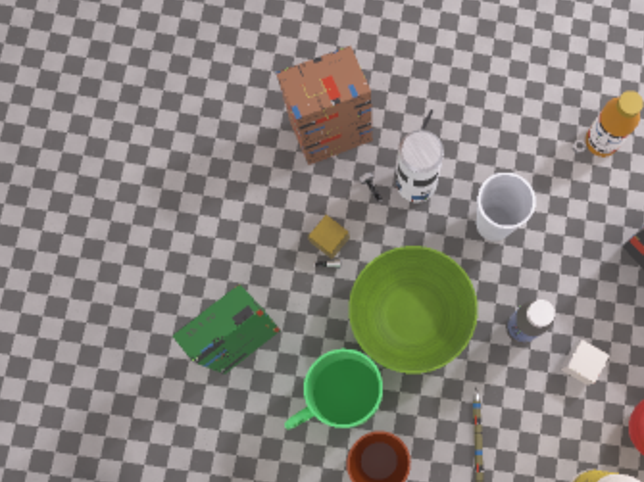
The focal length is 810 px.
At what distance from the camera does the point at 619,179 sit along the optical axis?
1.062 meters

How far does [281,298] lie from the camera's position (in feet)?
3.469

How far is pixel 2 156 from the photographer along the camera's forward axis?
112.5cm

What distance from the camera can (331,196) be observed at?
108.4cm

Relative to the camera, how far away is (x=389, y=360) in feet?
3.267

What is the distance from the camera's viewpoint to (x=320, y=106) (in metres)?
0.939

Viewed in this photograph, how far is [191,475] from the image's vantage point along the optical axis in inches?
39.97
